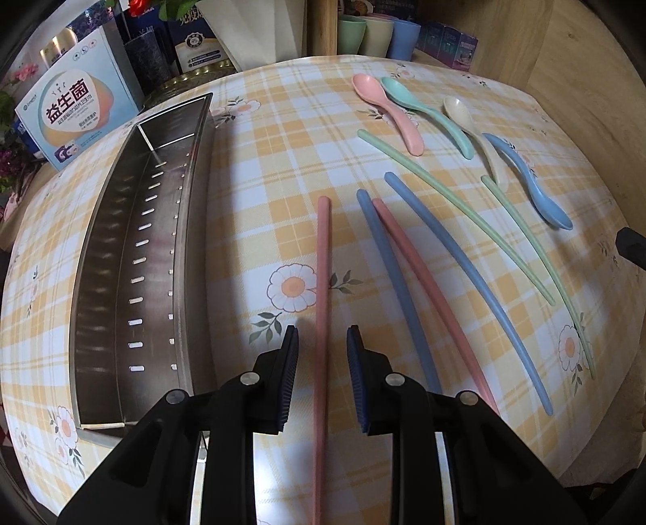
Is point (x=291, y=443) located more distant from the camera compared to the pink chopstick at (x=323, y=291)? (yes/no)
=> no
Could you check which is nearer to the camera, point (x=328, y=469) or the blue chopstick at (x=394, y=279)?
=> point (x=328, y=469)
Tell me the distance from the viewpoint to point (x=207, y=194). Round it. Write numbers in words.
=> seventeen centimetres
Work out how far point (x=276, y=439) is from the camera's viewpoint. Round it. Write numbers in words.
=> eleven centimetres
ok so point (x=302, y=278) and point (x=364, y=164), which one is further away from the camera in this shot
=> point (x=364, y=164)
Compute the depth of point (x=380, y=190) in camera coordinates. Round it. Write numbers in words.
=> seventeen centimetres
